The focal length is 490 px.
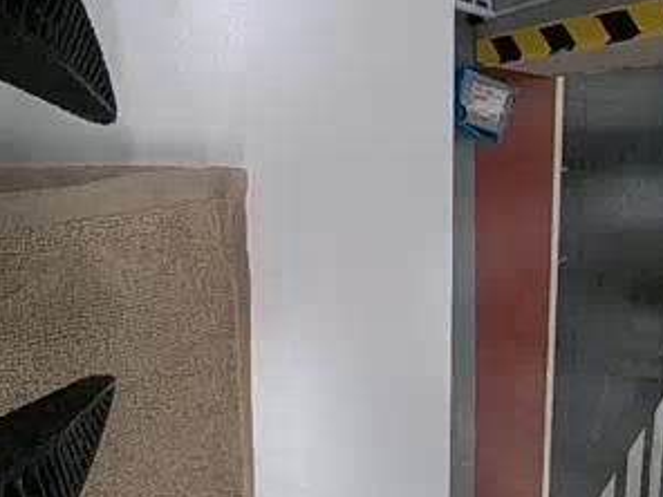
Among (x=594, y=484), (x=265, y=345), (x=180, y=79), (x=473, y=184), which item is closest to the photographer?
(x=180, y=79)

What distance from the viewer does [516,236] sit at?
241.2 centimetres

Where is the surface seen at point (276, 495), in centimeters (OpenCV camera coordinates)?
(-3.6, 15.9, 30.9)

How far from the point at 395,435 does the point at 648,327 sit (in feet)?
16.697

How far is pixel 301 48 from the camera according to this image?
0.287 meters

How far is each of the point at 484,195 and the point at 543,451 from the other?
175.7 centimetres

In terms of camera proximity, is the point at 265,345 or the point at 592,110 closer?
the point at 265,345

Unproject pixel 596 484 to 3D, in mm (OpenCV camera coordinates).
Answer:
(2053, 1836, 3828)

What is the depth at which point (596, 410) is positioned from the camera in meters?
3.636

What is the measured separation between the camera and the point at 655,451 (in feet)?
16.964

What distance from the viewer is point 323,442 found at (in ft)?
1.093

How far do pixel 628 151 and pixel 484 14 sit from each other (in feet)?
7.958

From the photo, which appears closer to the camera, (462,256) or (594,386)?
(462,256)

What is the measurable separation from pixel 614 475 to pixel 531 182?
10.200ft

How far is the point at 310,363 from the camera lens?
318mm

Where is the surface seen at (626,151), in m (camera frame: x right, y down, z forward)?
(2.128, -0.707, 3.591)

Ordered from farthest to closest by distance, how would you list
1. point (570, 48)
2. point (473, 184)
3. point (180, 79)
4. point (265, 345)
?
point (473, 184) > point (570, 48) > point (265, 345) > point (180, 79)

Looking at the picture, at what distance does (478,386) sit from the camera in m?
2.269

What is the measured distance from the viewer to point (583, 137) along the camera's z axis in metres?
2.943

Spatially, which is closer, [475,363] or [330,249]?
[330,249]

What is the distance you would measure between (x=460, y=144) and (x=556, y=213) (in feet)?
3.593

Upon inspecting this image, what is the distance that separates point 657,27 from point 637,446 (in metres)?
4.373

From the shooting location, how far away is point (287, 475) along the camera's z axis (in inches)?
12.38
